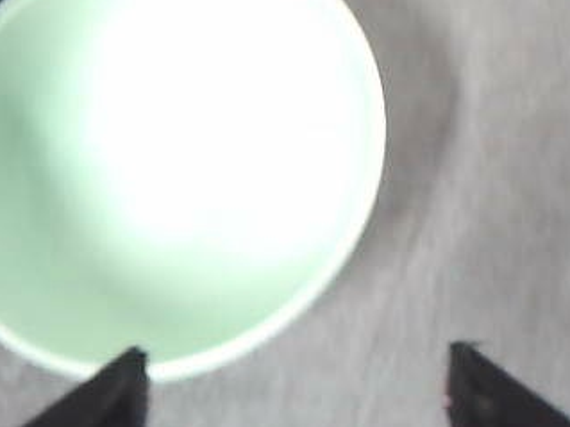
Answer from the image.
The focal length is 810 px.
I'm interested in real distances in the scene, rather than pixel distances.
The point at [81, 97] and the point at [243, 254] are 3.3 in apart.
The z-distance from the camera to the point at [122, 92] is 11.8 in.
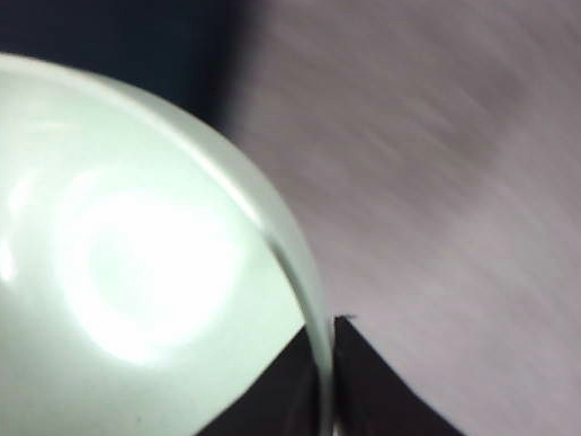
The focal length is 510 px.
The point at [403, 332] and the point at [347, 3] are 6.1 in apart.
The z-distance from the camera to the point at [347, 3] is 8.9 in.
